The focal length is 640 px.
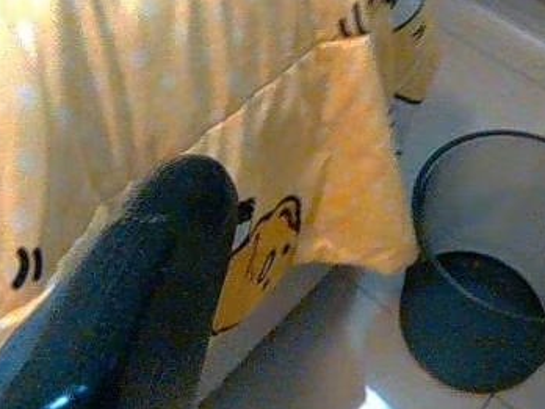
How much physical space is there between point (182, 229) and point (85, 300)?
1.5 centimetres

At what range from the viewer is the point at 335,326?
34.18 inches

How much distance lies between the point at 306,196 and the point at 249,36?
0.18m

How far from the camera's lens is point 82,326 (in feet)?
0.21

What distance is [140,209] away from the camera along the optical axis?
0.08m

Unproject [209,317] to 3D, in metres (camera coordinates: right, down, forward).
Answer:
(-0.009, 0.016, 0.097)

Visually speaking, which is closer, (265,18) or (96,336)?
(96,336)

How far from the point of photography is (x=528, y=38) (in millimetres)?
1153

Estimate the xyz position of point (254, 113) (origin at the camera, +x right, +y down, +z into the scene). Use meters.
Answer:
(-0.012, -0.064, 0.444)

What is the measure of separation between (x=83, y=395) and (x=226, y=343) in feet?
2.10

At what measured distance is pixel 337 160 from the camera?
1.766 ft

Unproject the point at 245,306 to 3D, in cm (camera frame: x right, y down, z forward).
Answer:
(-2.2, 8.8, 56.7)

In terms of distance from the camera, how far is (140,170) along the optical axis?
1.298 feet

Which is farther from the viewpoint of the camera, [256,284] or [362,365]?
[362,365]

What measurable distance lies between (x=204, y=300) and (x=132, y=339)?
2.6 centimetres

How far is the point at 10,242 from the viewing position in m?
0.34

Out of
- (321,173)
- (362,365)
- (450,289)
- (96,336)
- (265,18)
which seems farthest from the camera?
(362,365)

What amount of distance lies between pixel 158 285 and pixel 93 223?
31.8 cm

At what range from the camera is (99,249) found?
0.07 metres

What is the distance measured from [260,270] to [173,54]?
23.8 centimetres

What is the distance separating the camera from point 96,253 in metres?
0.07

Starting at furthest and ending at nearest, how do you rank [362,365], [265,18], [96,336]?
[362,365] → [265,18] → [96,336]

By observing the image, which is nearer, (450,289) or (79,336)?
(79,336)
